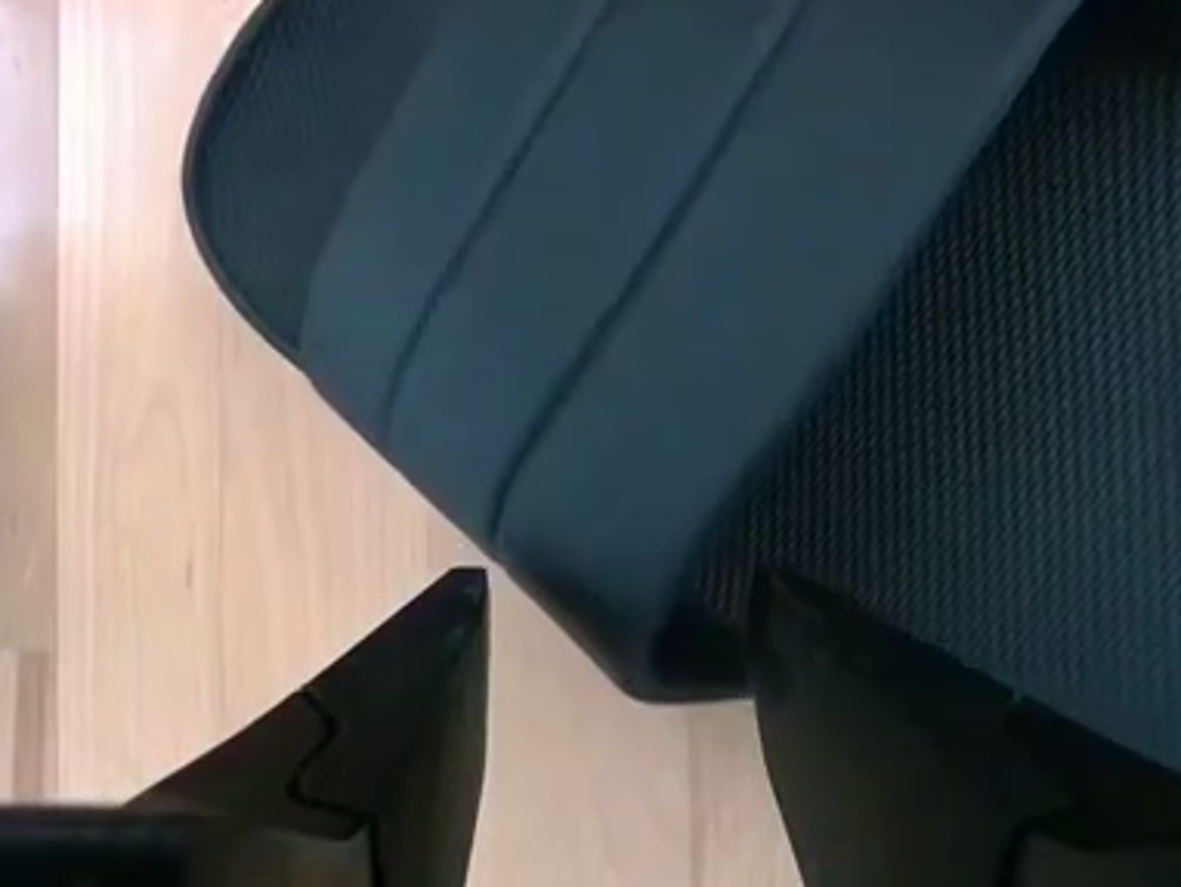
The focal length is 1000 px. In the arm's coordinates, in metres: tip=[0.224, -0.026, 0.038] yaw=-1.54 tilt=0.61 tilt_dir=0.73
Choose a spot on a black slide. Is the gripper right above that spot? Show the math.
Black slide: at (774, 205)
Going straight down, the gripper lands at: (596, 618)
Error right in the picture ≈ 0.023 m
Error up in the picture ≈ 0.038 m
Picture right, in the arm's axes = (cos(yaw), sin(yaw)) = (cos(-1.54), sin(-1.54)) = (0.031, -1.000)
Picture up, in the arm's axes = (-sin(yaw), cos(yaw)) = (1.000, 0.031)
Move = error right × picture right + error up × picture up = 0.023 × (0.031, -1.000) + 0.038 × (1.000, 0.031) = (0.039, -0.022) m
Target = tip + move = (0.224, -0.026) + (0.039, -0.022) = (0.263, -0.048) m
Length of the move = √(0.039² + (-0.022)²) = 0.045 m
Lined up (within 0.02 m)? 0.045 ≥ 0.02, so no
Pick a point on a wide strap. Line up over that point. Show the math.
Wide strap: at (724, 72)
Going straight down, the gripper lands at: (596, 618)
Error right in the picture ≈ 0.019 m
Error up in the picture ≈ 0.051 m
Picture right, in the arm's axes = (cos(yaw), sin(yaw)) = (cos(-1.54), sin(-1.54)) = (0.031, -1.000)
Picture up, in the arm's axes = (-sin(yaw), cos(yaw)) = (1.000, 0.031)
Move = error right × picture right + error up × picture up = 0.019 × (0.031, -1.000) + 0.051 × (1.000, 0.031) = (0.052, -0.017) m
Target = tip + move = (0.224, -0.026) + (0.052, -0.017) = (0.276, -0.043) m
Length of the move = √(0.052² + (-0.017)²) = 0.055 m
Lined up to begin with (within 0.02 m)? 0.055 ≥ 0.02, so no
